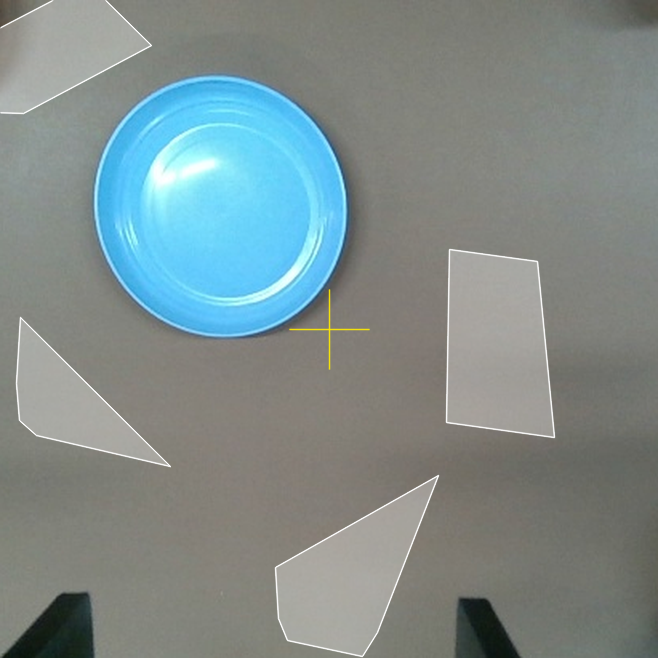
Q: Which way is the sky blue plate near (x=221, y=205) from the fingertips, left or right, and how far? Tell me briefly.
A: About 66 millimetres to the left.
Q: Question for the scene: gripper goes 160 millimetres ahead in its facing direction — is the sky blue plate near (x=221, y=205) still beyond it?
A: yes
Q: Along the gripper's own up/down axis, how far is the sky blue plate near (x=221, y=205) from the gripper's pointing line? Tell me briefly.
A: Just 166 millimetres up.
